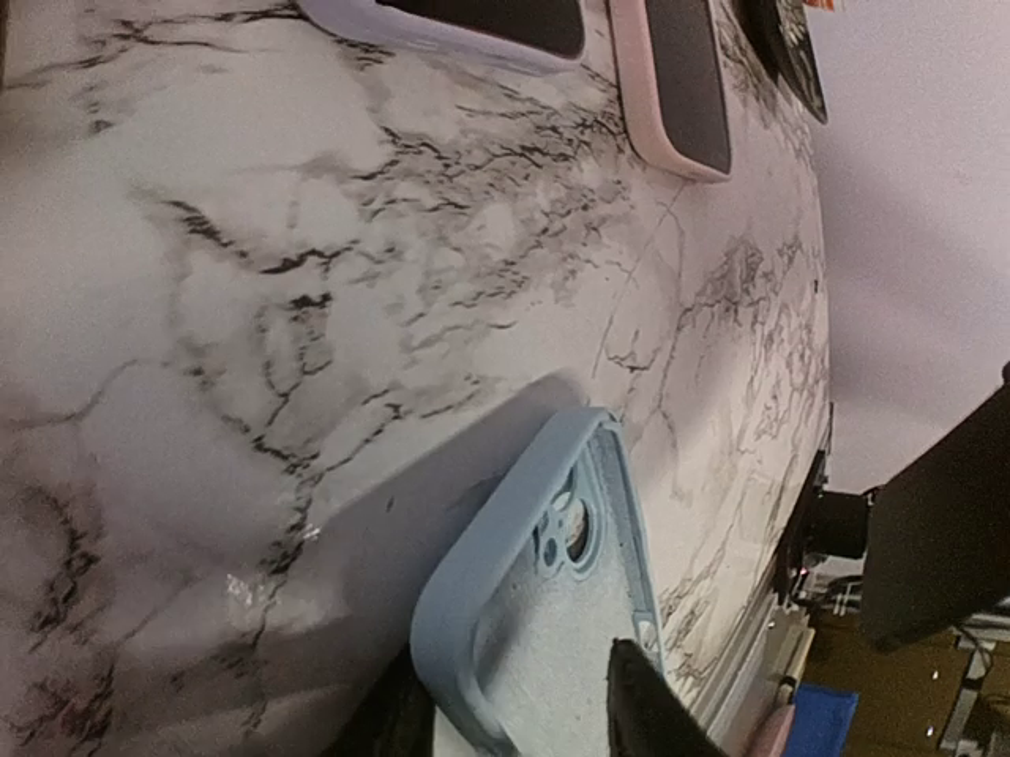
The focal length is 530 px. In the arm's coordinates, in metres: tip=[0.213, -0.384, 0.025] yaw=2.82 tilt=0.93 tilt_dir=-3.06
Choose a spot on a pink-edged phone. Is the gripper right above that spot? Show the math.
Pink-edged phone: pixel (665, 38)
Going straight down, the gripper lands at: (490, 652)
Gap right in the image ≈ 0.082 m
Gap up in the image ≈ 0.158 m
Image right, in the arm's axes = (cos(yaw), sin(yaw)) = (cos(2.82), sin(2.82)) = (-0.949, 0.316)
Image up, in the arm's axes = (-sin(yaw), cos(yaw)) = (-0.316, -0.949)
Move = gap right × image right + gap up × image up = 0.082 × (-0.949, 0.316) + 0.158 × (-0.316, -0.949) = (-0.128, -0.124) m
Goal = tip + move = (0.213, -0.384) + (-0.128, -0.124) = (0.085, -0.508) m
Distance to move = √((-0.128)² + (-0.124)²) = 0.178 m
Lined up (within 0.02 m)? 0.178 ≥ 0.02, so no
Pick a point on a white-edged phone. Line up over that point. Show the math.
White-edged phone: pixel (521, 35)
Going straight down, the gripper lands at: (490, 652)
Gap right in the image ≈ 0.009 m
Gap up in the image ≈ 0.122 m
Image right, in the arm's axes = (cos(yaw), sin(yaw)) = (cos(2.82), sin(2.82)) = (-0.949, 0.316)
Image up, in the arm's axes = (-sin(yaw), cos(yaw)) = (-0.316, -0.949)
Move = gap right × image right + gap up × image up = 0.009 × (-0.949, 0.316) + 0.122 × (-0.316, -0.949) = (-0.047, -0.113) m
Goal = tip + move = (0.213, -0.384) + (-0.047, -0.113) = (0.166, -0.497) m
Distance to move = √((-0.047)² + (-0.113)²) = 0.122 m
Lined up to begin with (within 0.02 m)? 0.122 ≥ 0.02, so no
